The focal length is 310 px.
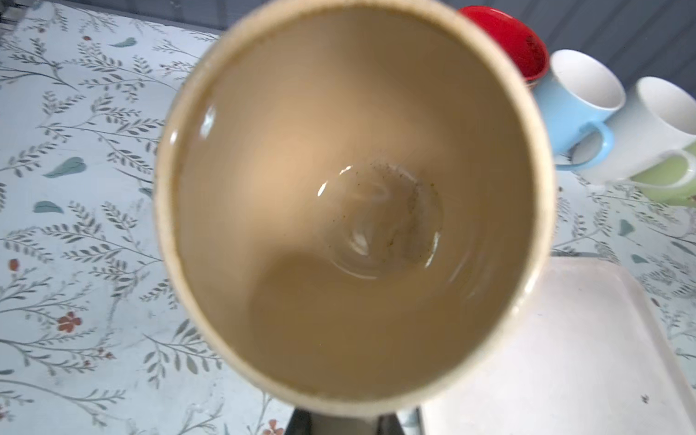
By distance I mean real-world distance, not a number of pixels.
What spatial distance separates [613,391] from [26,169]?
55.9cm

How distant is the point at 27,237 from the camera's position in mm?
242

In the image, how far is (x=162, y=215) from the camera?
0.06 metres

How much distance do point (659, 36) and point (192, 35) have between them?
0.63m

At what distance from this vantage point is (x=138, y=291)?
0.789 feet

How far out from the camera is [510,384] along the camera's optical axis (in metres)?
0.27

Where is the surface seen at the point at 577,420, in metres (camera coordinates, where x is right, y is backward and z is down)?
(0.197, -0.263, 0.164)

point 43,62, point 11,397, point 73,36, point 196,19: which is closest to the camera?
point 11,397

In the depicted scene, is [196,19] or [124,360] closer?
[124,360]

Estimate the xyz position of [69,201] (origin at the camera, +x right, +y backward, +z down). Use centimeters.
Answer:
(-24.0, -26.2, -1.2)

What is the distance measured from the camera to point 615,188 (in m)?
0.42

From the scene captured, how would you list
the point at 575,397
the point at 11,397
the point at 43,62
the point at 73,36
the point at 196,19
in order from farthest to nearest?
the point at 196,19 > the point at 73,36 > the point at 43,62 > the point at 575,397 > the point at 11,397

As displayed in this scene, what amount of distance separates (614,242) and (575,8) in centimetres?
28.4

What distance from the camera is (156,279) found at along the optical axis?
248 mm

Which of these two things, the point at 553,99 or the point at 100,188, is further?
the point at 553,99

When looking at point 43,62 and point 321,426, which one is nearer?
point 321,426

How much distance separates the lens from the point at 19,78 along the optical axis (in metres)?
0.31

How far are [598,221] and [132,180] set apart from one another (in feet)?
1.71

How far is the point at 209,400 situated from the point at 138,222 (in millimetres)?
154

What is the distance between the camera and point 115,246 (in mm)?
253

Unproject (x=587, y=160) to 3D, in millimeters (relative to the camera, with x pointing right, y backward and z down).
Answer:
(249, -331, -55)

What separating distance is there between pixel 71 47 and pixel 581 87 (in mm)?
566

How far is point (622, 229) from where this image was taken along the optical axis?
0.39m
